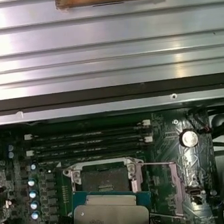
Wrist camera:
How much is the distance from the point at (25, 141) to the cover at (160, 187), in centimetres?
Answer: Looks like 18.0 cm.
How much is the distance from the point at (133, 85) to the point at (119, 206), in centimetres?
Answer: Looks like 9.0 cm.
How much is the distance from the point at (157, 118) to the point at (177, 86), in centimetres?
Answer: Looks like 15.2 cm.
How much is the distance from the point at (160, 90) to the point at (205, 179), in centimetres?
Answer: Looks like 19.4 cm.
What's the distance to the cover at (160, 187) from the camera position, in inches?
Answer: 13.4 in.
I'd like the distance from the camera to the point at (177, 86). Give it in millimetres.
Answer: I'd estimate 201 mm.
